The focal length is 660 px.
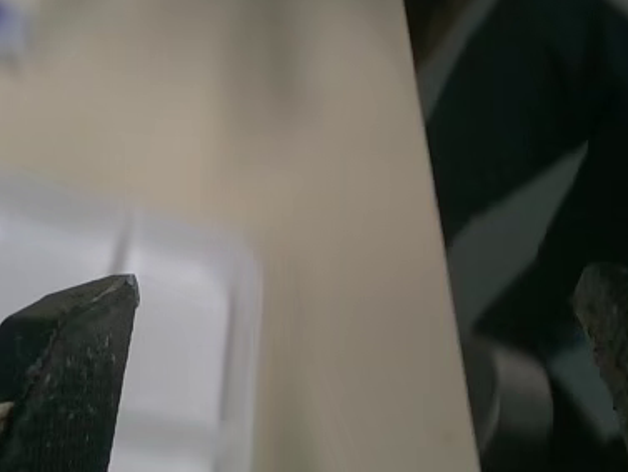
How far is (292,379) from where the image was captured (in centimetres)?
19.2

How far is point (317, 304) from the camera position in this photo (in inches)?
8.38

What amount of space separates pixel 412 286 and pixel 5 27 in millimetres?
168

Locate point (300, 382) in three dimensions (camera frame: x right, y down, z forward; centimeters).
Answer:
(-0.4, 4.3, 19.2)

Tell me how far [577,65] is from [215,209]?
0.557m

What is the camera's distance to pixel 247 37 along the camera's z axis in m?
0.292

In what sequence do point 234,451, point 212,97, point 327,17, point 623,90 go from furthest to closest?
point 623,90, point 327,17, point 212,97, point 234,451

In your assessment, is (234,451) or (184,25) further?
(184,25)

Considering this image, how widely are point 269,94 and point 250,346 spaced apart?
121 mm

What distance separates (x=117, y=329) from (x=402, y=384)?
12.8 centimetres

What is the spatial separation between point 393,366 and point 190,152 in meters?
0.102

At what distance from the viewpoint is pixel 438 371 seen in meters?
0.215

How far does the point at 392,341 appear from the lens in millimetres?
215

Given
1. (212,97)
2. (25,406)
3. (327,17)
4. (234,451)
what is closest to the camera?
(25,406)

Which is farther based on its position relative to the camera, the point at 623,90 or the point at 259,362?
the point at 623,90

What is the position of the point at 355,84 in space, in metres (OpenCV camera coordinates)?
(0.019, -0.069, 0.301)

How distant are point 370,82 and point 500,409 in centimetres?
18.0

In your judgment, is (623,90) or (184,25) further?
(623,90)

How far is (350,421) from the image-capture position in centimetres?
19.1

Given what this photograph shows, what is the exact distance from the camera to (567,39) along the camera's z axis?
65.9 centimetres

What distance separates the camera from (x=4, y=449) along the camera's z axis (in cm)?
6.0

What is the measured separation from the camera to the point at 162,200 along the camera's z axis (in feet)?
0.702

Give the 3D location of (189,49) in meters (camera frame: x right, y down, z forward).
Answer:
(-0.052, -0.077, 0.271)
